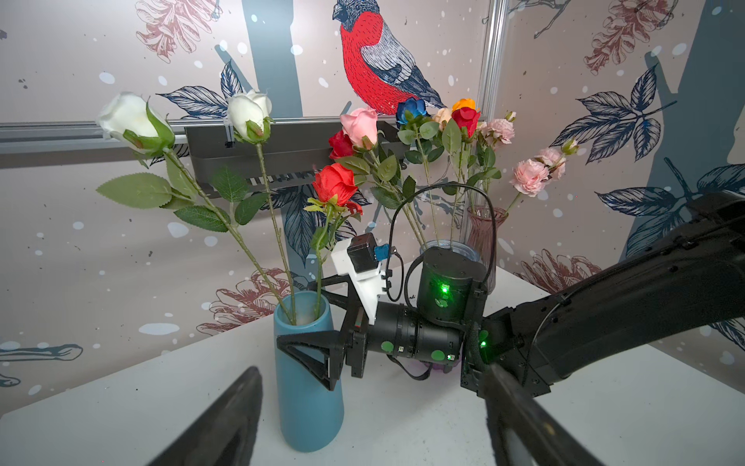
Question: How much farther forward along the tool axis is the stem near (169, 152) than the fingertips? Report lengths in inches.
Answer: Around 8.8 inches to go.

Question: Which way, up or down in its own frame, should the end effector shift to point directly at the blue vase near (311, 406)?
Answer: You'd move down.

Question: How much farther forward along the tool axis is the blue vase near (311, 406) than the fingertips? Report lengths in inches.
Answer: Around 6.2 inches to go.

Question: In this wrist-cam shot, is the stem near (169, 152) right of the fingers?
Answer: No

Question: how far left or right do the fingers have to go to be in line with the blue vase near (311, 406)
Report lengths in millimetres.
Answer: It comes to 79 millimetres to the left.

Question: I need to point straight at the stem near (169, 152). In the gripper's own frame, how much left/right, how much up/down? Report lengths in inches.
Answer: Move the gripper 8.3 inches to the left and 1.1 inches up.

